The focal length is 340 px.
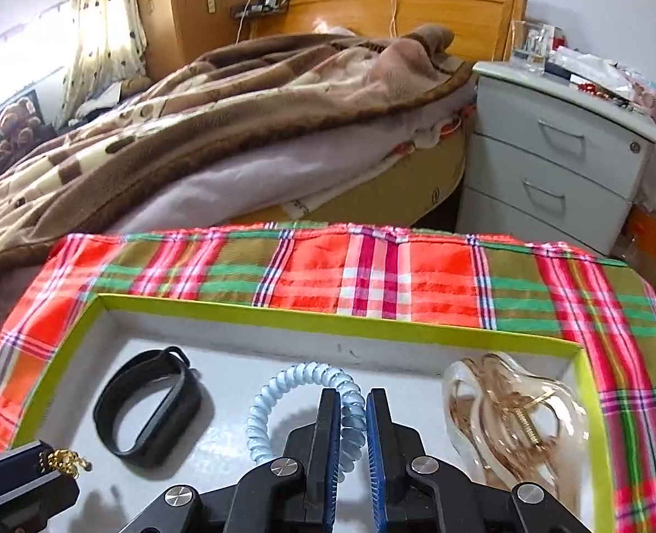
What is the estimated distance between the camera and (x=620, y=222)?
501mm

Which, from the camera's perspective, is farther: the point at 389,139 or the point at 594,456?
the point at 389,139

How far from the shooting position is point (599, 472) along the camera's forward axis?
84mm

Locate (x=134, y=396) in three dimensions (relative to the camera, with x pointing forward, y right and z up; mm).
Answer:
(159, -110, -69)

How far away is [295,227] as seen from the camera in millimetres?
257

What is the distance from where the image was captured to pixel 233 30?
1505 millimetres

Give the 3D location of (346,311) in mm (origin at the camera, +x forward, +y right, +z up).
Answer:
(190, 11, -25)

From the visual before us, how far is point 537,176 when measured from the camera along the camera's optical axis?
60.7cm

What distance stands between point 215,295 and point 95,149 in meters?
0.71

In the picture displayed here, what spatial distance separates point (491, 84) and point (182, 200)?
61.8cm

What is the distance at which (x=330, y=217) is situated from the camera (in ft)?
1.89

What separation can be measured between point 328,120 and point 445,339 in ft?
1.39

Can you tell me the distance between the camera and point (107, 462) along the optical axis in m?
0.13

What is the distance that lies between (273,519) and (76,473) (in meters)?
0.12

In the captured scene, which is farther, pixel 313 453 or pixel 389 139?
pixel 389 139

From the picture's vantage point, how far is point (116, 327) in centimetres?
19.2

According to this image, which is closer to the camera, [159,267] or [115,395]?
[115,395]
